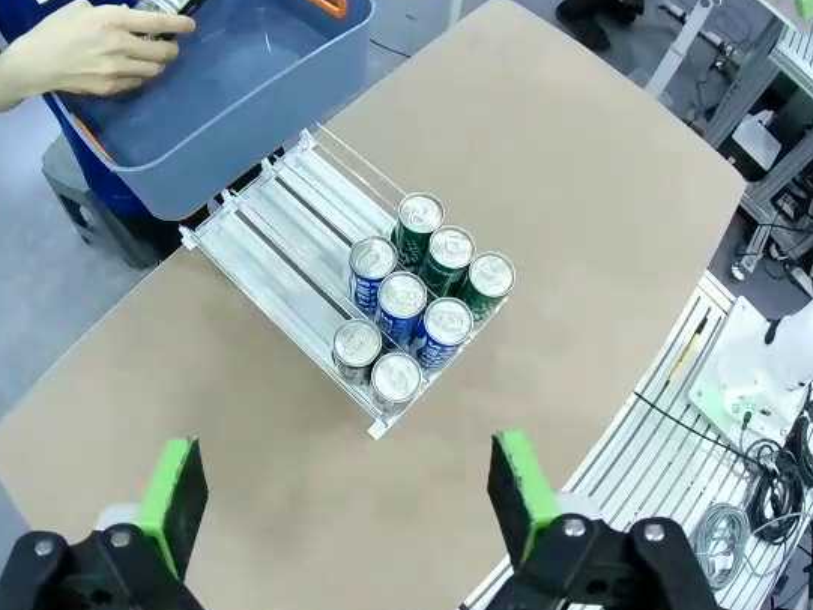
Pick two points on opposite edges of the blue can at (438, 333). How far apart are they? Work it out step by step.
Physical span ≈ 4.6 cm
Edge pixels: (419, 324), (460, 344)
Span in the image = √((460 − 419)² + (344 − 324)²) = 46 px
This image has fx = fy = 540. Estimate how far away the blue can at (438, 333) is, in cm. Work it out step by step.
Depth = focal length × physical span / span in the image = 540 × 4.6 / 46 = 54.0 cm
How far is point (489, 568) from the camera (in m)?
0.581
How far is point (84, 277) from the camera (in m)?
1.685
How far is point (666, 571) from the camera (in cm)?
8.0
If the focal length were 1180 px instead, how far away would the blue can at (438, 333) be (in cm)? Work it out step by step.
Depth = focal length × physical span / span in the image = 1180 × 4.6 / 46 = 118.0 cm
